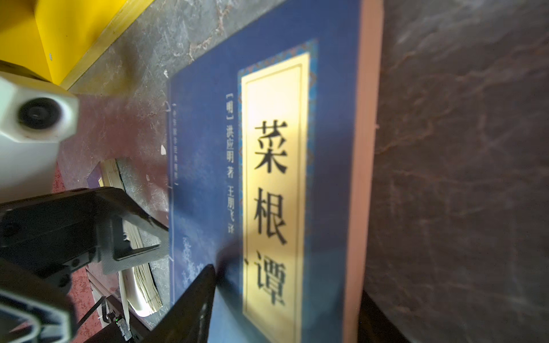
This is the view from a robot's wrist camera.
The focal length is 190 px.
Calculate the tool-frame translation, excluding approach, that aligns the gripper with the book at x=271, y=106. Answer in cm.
Right: 0.1 centimetres, up: 7.5 centimetres
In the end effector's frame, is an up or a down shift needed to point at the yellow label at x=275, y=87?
Up
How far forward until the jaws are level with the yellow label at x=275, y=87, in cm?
0.9 centimetres
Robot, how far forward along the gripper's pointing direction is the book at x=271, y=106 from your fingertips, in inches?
0.3 inches
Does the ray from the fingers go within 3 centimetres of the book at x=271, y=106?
No
